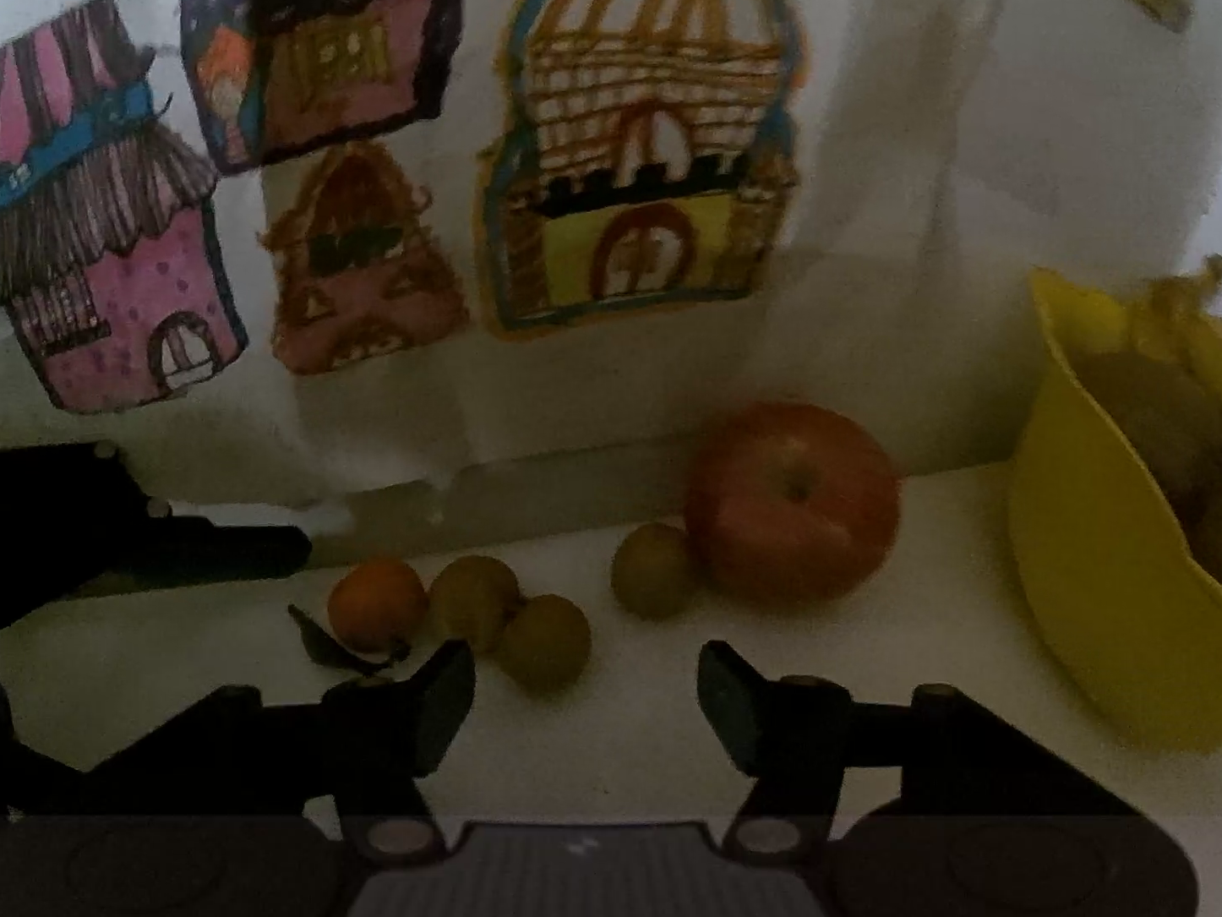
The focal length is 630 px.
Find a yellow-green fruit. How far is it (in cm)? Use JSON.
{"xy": [651, 566], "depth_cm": 19.6}
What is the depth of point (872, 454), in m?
0.186
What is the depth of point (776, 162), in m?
0.145
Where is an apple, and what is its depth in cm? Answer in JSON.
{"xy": [792, 493], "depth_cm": 18.3}
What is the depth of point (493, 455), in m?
0.195
